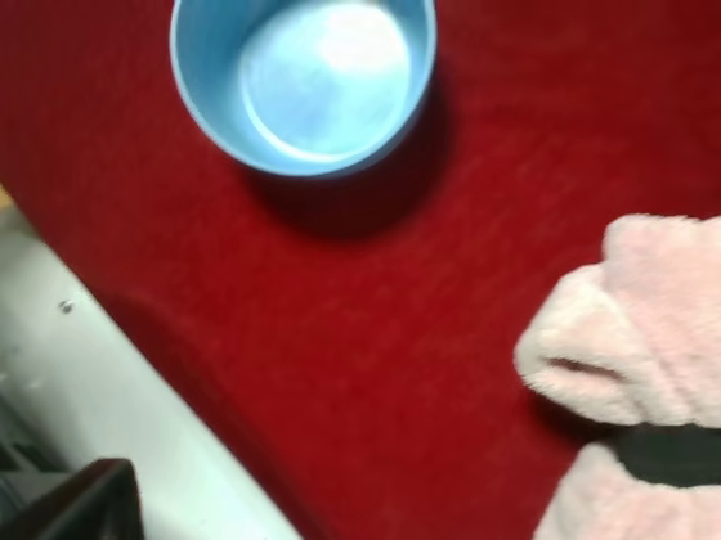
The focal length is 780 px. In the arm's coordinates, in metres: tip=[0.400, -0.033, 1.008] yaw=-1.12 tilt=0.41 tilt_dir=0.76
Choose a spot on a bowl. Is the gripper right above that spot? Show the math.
Bowl: at (307, 86)
Spot straight below the gripper: (471, 364)
Gap right in the picture ≈ -0.080 m
Gap up in the picture ≈ 0.137 m
Picture right, in the arm's axes = (cos(yaw), sin(yaw)) = (cos(-1.12), sin(-1.12)) = (0.436, -0.900)
Picture up, in the arm's axes = (-sin(yaw), cos(yaw)) = (0.900, 0.436)
Move = gap right × picture right + gap up × picture up = -0.080 × (0.436, -0.900) + 0.137 × (0.900, 0.436) = (0.088, 0.132) m
New position = tip + move = (0.400, -0.033) + (0.088, 0.132) = (0.488, 0.099) m
Length of the move = √(0.088² + 0.132²) = 0.159 m
Lined up (within 0.02 m)? 0.159 ≥ 0.02, so no
